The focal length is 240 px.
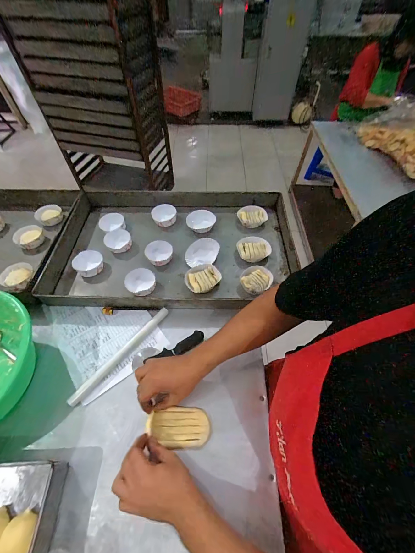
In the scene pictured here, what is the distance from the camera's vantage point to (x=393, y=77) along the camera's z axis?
5.687ft

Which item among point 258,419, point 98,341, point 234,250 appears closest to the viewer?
point 258,419

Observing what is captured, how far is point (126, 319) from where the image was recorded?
22.97 inches

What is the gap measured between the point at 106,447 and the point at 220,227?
61.3 cm

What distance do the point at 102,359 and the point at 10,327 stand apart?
229 mm

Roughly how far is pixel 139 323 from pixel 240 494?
380 mm

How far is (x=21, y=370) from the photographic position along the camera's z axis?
0.488 m

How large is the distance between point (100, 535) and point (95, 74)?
5.029 ft

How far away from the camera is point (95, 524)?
0.375 m

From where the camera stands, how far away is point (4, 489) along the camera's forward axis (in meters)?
0.400

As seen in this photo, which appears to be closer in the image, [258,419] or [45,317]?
[258,419]

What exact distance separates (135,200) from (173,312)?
0.423 m

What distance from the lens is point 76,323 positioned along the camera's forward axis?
574 millimetres

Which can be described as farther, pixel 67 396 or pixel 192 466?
pixel 67 396

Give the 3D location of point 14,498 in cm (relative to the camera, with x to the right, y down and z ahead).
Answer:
(-32.0, 36.9, 39.2)

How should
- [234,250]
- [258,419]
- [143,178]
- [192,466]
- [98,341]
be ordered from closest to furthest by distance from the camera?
[192,466] → [258,419] → [98,341] → [234,250] → [143,178]

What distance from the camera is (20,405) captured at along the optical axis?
1.540ft

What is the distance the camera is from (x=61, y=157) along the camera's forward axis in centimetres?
205.1

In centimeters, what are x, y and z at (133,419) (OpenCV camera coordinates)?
(-14.5, 28.1, 46.2)

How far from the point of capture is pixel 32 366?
19.78 inches

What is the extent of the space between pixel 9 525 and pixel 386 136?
208.3cm

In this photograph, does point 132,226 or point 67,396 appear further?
point 132,226

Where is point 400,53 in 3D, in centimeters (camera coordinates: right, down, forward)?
(136.1, -156.9, 166.3)
